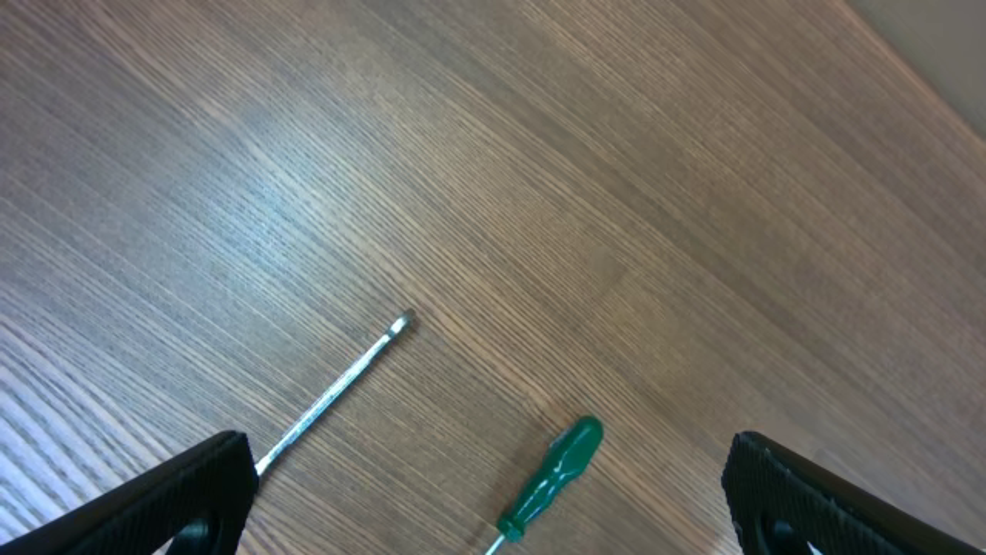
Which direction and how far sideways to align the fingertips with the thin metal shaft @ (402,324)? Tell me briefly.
Estimate: 47 millimetres to the left.
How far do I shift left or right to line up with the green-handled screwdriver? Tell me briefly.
Probably 41 millimetres to the right.
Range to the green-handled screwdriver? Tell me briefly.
Approximately 257 millimetres.
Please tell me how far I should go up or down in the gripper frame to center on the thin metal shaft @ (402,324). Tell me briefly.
Move 63 millimetres down.
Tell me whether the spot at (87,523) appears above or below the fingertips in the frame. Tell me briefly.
The spot at (87,523) appears below the fingertips in the frame.
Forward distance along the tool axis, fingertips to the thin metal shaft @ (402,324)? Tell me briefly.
It's 151 millimetres.
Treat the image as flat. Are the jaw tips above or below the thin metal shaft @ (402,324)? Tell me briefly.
The jaw tips appear below the thin metal shaft @ (402,324) in the image.
